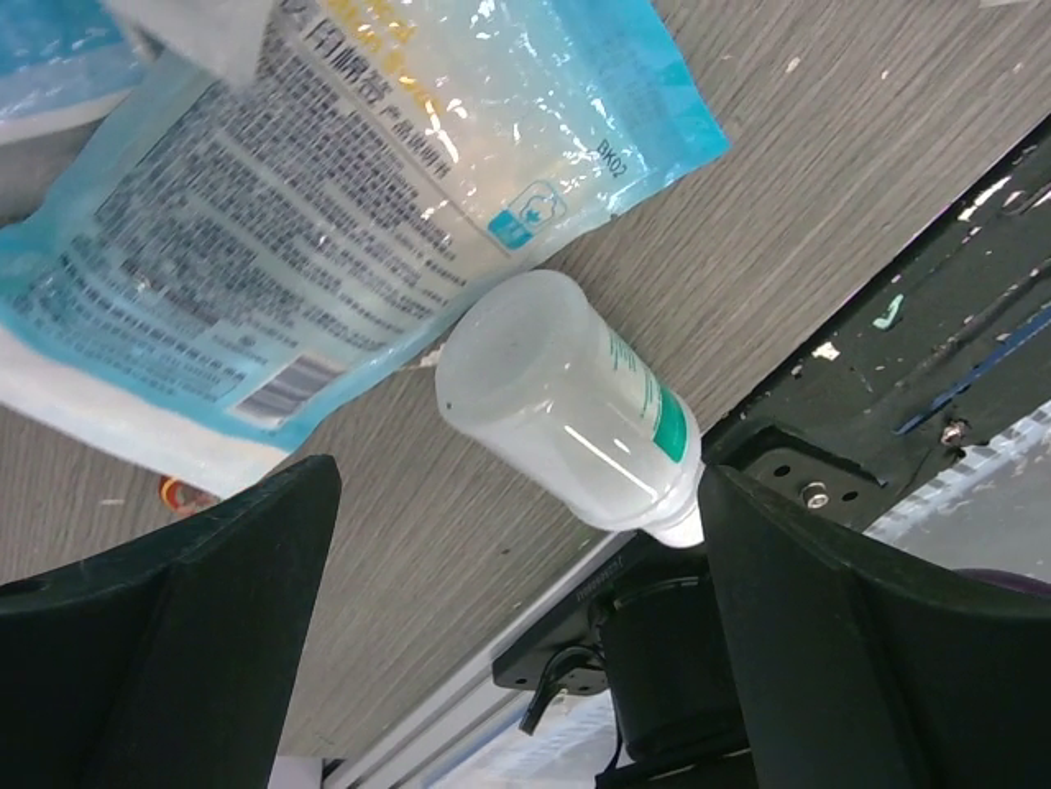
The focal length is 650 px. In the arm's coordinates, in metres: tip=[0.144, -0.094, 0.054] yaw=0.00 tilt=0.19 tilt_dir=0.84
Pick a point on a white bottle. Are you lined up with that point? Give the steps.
White bottle: pixel (537, 378)
Spot straight below the gripper: (511, 442)
Error right in the picture ≈ 0.006 m
Error up in the picture ≈ 0.017 m
Picture right, in the arm's axes = (cos(yaw), sin(yaw)) = (cos(0.00), sin(0.00)) = (1.000, 0.000)
Picture up, in the arm's axes = (-sin(yaw), cos(yaw)) = (0.000, 1.000)
Move = error right * picture right + error up * picture up = 0.006 * (1.000, 0.000) + 0.017 * (0.000, 1.000) = (0.006, 0.017) m
Goal = tip + move = (0.144, -0.094) + (0.006, 0.017) = (0.150, -0.077) m
Distance to move = sqrt(0.006^2 + 0.017^2) = 0.018 m
Lined up (within 0.02 m)? 0.018 < 0.02, so yes
